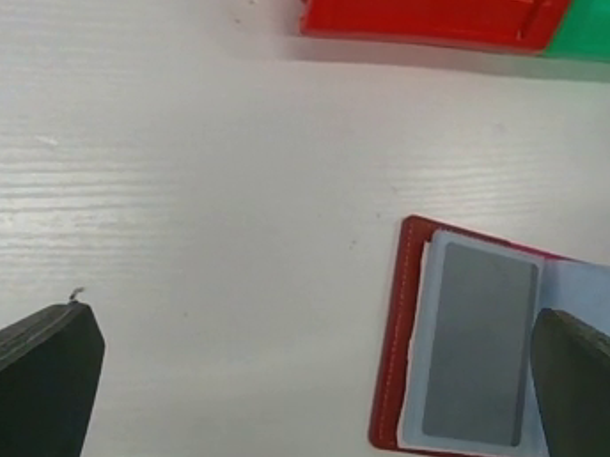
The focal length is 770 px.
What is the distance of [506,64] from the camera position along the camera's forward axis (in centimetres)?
37.9

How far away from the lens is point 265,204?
0.325m

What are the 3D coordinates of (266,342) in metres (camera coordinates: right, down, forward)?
(-0.015, 0.047, 0.319)

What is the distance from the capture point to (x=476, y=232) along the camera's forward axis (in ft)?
1.180

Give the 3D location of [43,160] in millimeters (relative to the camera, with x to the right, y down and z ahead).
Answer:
(-99, -26, 295)

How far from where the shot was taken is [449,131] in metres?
0.362

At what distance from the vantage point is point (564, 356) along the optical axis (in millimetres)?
125

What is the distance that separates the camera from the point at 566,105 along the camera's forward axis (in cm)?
39.0

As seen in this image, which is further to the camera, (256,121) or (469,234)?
(469,234)

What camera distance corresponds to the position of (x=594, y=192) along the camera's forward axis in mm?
391

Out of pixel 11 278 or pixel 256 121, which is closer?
pixel 11 278

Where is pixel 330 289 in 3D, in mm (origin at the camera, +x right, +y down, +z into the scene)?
(11, 26, 332)

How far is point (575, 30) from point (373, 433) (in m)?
0.204

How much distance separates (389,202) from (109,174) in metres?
0.123

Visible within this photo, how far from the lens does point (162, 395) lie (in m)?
0.301

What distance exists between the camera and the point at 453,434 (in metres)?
0.336

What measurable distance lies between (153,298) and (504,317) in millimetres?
159

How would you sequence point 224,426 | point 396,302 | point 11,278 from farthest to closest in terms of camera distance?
point 396,302 > point 224,426 > point 11,278

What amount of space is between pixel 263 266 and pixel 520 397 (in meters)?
0.135

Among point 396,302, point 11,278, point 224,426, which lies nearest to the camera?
point 11,278

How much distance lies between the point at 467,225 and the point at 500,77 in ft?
0.256

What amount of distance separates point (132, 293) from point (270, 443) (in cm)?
8.3

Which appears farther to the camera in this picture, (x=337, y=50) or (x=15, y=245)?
(x=337, y=50)
